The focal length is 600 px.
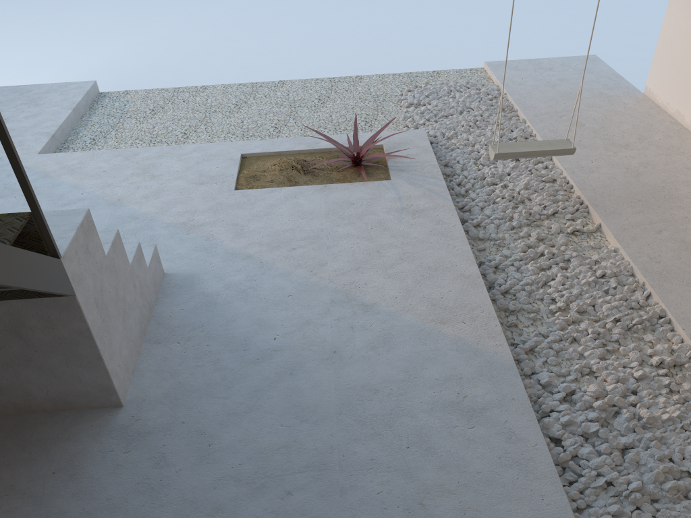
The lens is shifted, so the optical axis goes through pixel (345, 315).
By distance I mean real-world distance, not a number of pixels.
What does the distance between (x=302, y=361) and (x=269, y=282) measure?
24.2 inches

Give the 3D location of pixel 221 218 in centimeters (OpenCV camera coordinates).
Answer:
(-74, -58, 357)

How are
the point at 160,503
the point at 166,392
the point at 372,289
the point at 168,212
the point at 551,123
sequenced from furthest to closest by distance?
the point at 551,123 > the point at 168,212 > the point at 372,289 > the point at 166,392 > the point at 160,503

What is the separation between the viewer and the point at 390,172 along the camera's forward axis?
3.93 metres

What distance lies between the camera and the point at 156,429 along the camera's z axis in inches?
92.1

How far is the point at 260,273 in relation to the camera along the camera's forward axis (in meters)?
3.12

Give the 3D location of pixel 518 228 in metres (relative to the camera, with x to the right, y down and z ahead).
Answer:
(1.03, -0.51, 3.54)

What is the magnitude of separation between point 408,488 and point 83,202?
2.89 metres

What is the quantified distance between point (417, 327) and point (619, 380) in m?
0.89

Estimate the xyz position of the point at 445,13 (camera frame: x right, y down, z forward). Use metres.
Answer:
(1.64, -4.96, 9.80)

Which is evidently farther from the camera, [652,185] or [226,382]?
[652,185]

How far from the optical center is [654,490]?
2.12 metres

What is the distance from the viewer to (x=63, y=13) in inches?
436

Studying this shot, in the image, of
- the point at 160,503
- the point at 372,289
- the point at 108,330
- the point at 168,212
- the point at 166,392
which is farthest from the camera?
the point at 168,212

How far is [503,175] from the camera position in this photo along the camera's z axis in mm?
4005

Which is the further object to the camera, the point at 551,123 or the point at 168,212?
the point at 551,123

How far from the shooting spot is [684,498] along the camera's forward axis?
2.13m

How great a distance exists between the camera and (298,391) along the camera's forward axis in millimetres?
2462

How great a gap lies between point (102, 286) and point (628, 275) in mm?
2553

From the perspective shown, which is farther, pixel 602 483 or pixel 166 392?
pixel 166 392

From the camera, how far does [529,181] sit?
3.91 m

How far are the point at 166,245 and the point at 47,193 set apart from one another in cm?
116

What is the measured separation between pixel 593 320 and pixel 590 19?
8175 millimetres
